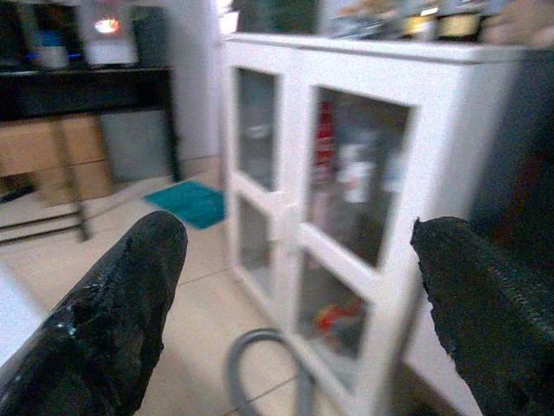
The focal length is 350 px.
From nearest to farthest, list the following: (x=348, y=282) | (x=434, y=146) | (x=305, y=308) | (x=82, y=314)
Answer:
(x=82, y=314) → (x=434, y=146) → (x=348, y=282) → (x=305, y=308)

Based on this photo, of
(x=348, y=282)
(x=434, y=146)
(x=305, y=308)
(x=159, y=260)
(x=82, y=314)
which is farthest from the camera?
(x=305, y=308)

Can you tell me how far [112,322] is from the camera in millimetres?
62

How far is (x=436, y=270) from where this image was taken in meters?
0.09

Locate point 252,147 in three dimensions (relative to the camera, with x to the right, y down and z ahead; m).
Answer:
(-0.070, -0.157, 0.979)

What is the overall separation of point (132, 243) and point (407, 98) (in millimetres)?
493

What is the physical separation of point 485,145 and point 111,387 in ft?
1.73

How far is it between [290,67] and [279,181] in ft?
0.87

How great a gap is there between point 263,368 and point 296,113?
2.270ft

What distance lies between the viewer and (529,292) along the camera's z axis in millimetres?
64

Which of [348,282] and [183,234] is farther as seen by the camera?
[348,282]

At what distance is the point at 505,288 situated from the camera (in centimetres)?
6.6

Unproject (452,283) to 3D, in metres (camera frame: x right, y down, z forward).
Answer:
(0.041, 0.019, 0.082)

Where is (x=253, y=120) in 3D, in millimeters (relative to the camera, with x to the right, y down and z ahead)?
(-65, -223, 943)

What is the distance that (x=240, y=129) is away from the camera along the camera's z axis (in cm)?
98.6

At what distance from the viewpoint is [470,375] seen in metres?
0.08

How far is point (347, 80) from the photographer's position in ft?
1.96

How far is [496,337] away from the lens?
69 mm

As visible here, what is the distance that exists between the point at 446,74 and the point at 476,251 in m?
0.44

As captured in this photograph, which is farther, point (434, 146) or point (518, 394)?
point (434, 146)

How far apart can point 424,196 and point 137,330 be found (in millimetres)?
483

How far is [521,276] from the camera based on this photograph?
0.07 m

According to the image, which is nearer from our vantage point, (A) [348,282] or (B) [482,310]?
(B) [482,310]
